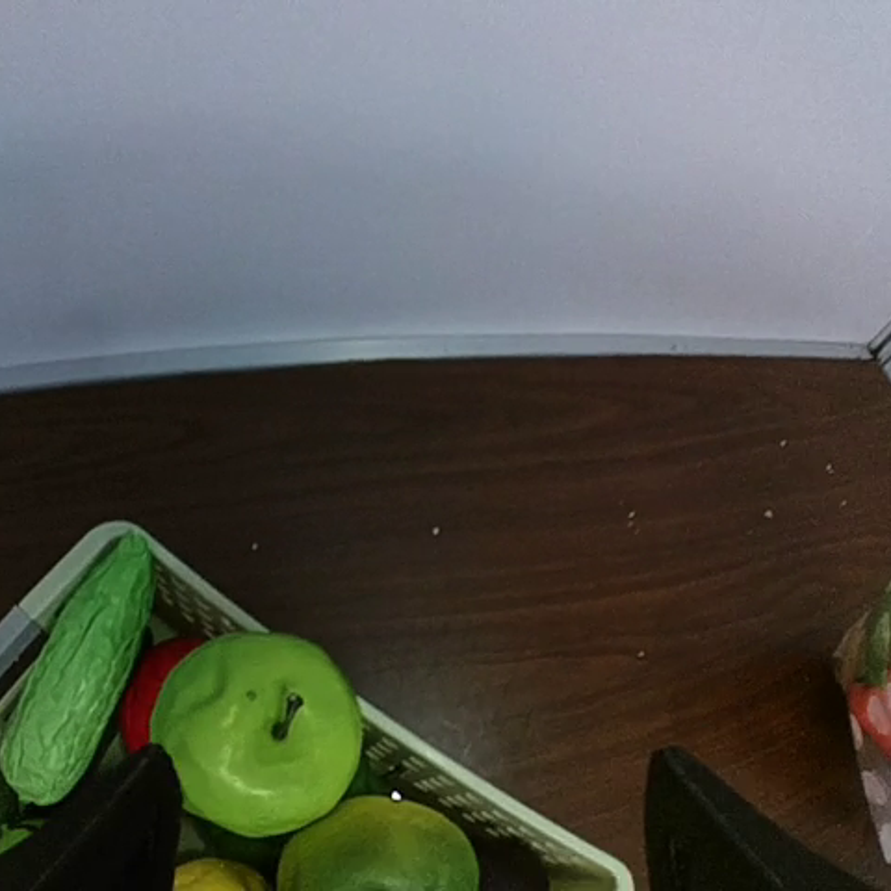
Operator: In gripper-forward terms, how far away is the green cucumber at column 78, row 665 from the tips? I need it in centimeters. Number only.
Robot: 10.7
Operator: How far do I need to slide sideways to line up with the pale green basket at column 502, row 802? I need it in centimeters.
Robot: right by 3.8
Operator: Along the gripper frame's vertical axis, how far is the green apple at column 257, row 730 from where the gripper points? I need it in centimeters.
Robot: down by 6.8
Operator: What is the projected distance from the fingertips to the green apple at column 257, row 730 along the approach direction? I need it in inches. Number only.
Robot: 2.7
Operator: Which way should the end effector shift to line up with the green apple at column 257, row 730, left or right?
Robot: left
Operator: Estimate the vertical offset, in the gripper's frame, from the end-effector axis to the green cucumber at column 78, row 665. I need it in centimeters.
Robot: down by 8.2
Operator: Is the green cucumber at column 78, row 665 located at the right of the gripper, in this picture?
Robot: Nope.
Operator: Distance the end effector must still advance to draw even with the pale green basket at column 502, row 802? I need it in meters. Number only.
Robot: 0.090
